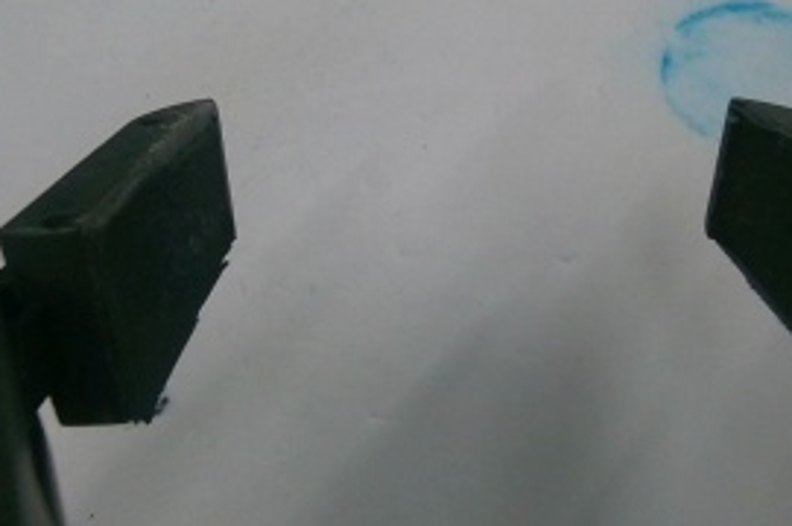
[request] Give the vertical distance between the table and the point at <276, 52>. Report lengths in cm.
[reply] 0.0 cm
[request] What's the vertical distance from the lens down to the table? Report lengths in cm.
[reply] 12.4 cm
